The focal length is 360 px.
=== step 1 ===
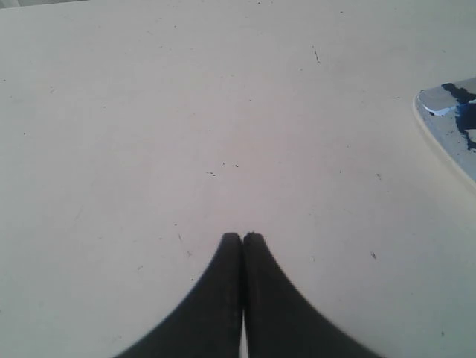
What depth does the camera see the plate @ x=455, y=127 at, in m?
Seen from the camera, the plate @ x=455, y=127 lies at a depth of 0.327 metres.
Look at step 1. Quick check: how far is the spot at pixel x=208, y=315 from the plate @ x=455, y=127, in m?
The actual distance between the spot at pixel x=208, y=315 and the plate @ x=455, y=127 is close to 0.329 metres.
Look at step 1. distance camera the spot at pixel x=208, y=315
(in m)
The z-distance from the camera to the spot at pixel x=208, y=315 is 0.072 metres.
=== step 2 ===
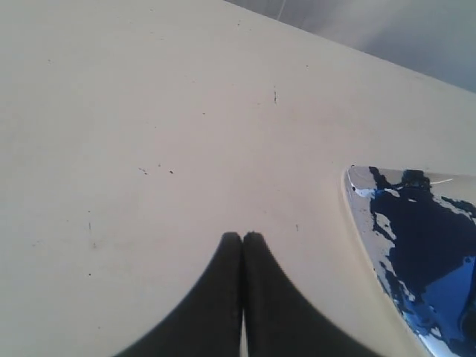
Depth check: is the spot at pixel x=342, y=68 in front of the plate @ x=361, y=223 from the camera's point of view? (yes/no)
No.
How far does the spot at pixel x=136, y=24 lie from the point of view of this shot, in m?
The distance from the camera to the spot at pixel x=136, y=24 is 0.467 metres.
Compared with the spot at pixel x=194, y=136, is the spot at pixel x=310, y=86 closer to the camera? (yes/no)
No.
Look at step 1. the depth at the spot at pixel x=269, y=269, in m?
Looking through the camera, the spot at pixel x=269, y=269 is about 0.092 metres away.
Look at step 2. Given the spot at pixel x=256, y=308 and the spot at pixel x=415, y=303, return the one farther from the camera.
Of the spot at pixel x=256, y=308 and the spot at pixel x=415, y=303, the one farther from the camera is the spot at pixel x=415, y=303.
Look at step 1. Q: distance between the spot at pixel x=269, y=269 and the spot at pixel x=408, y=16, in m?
A straight line from the spot at pixel x=269, y=269 to the spot at pixel x=408, y=16 would be 0.516 metres long.
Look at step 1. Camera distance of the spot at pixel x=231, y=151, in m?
The camera sees the spot at pixel x=231, y=151 at a depth of 0.329 metres.
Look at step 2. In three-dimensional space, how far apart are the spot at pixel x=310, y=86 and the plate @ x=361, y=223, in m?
The Euclidean distance from the spot at pixel x=310, y=86 to the plate @ x=361, y=223 measures 0.234 metres.
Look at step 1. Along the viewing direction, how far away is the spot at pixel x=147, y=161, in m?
The z-distance from the camera to the spot at pixel x=147, y=161 is 0.327 metres.
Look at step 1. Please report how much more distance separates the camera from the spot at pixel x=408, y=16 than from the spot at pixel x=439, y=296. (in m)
The depth of the spot at pixel x=408, y=16 minus the depth of the spot at pixel x=439, y=296 comes out to 0.273 metres.
